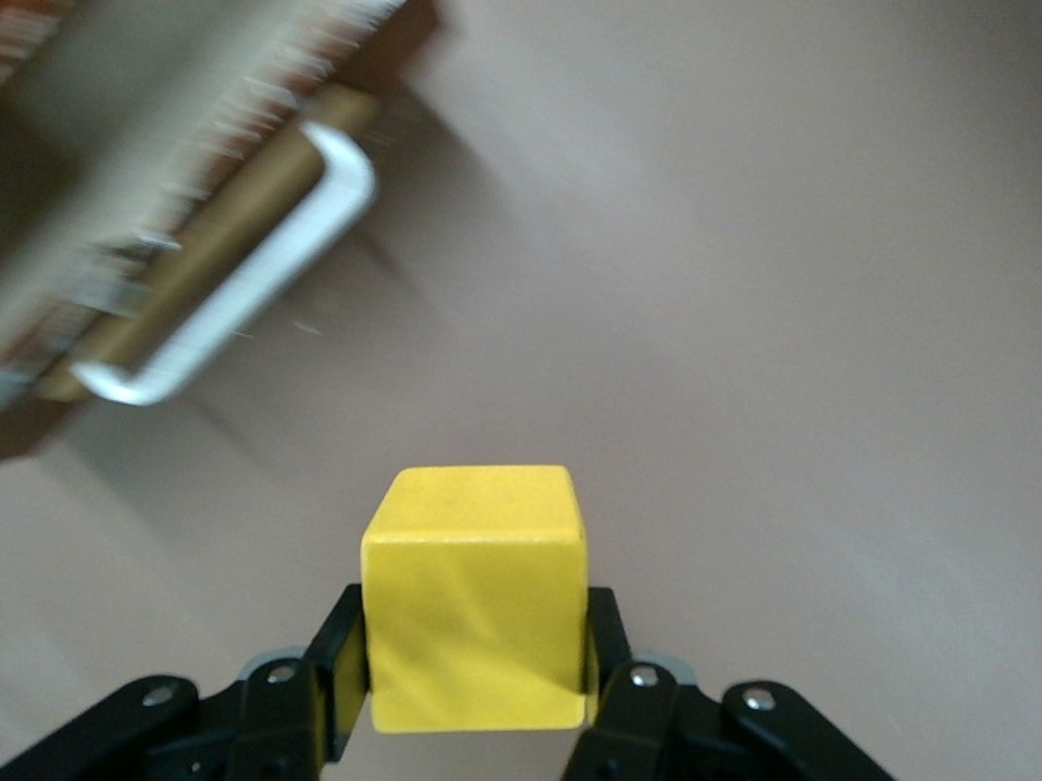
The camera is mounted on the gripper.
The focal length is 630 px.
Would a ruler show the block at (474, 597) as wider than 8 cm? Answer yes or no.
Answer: No
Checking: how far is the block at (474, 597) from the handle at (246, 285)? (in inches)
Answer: Approximately 8.5 in
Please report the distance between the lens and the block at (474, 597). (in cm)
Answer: Approximately 14.1 cm
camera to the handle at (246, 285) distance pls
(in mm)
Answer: Approximately 294 mm
